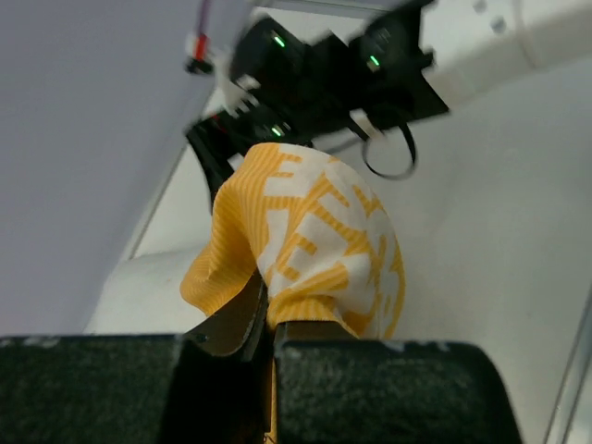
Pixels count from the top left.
Input: Give me the depth of the point at <323, 316>. Answer in centimeters.
Output: The depth of the point at <323, 316> is 8.9 centimetres.
Input: camera to the point at <95, 28> distance pls
Answer in centimeters.
Output: The range from the camera to the point at <95, 28> is 53.3 centimetres.
Input: Okay, the point at <156, 69> versus the point at <165, 299>: which one's closer to the camera?
Output: Between the point at <156, 69> and the point at <165, 299>, the one closer to the camera is the point at <165, 299>.
Input: Which is closer to where the photo was taken from, the point at <408, 86> or the point at <513, 313>?
Output: Comparing the point at <408, 86> with the point at <513, 313>, the nearer to the camera is the point at <408, 86>.
Input: i need the depth for the point at <450, 229>
Answer in centimeters.
Output: The depth of the point at <450, 229> is 53.9 centimetres.
Input: Q: distance between the point at <95, 28> and the point at <513, 313>? Answer in centimeters.
Output: The Euclidean distance from the point at <95, 28> to the point at <513, 313> measures 72.3 centimetres.
Input: How far would I have to move to get from the point at <450, 229> to the point at <156, 69> in a straight line? Answer in centimeters.
Output: From the point at <450, 229> to the point at <156, 69> it is 57.6 centimetres.
